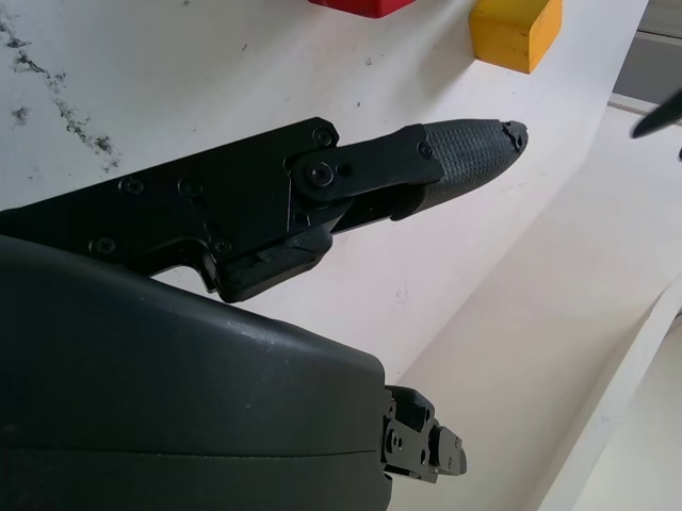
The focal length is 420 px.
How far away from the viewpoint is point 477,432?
780 millimetres

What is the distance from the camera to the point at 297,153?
3.49 inches

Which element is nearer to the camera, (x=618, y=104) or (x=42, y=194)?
(x=42, y=194)

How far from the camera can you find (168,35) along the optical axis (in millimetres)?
162

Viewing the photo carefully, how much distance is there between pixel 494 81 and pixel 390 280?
21.4 centimetres

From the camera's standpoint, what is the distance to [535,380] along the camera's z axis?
0.827 m

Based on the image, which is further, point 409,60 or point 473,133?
point 409,60

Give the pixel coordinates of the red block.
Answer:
(357, 5)

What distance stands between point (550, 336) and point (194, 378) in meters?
0.926

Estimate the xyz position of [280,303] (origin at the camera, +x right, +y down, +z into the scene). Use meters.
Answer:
(-0.051, 0.035, 0.307)

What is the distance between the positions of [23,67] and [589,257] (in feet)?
3.349

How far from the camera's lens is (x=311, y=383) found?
0.264ft

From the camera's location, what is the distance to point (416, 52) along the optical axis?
281 mm

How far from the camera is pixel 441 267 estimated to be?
0.527 m

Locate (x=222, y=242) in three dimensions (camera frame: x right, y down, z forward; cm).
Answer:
(-2.4, -0.3, 7.9)

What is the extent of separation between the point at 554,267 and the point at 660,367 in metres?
0.272

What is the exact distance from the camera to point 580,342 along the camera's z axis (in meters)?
0.860

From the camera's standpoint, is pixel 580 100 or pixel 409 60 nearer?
pixel 409 60

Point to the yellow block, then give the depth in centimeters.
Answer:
(517, 32), 29.3 centimeters
